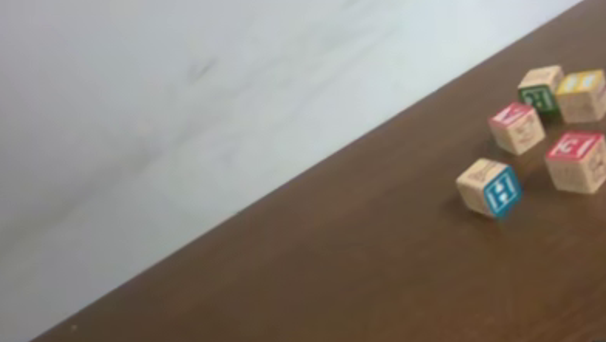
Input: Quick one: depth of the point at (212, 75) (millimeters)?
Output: ~581 mm
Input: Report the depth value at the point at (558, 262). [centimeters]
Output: ~30.1 cm
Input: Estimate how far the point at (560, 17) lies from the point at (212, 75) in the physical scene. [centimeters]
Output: ~42.1 cm
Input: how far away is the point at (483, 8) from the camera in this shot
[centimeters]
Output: ~58.5 cm
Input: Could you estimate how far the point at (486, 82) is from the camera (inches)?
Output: ~22.1 in
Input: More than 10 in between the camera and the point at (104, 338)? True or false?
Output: True
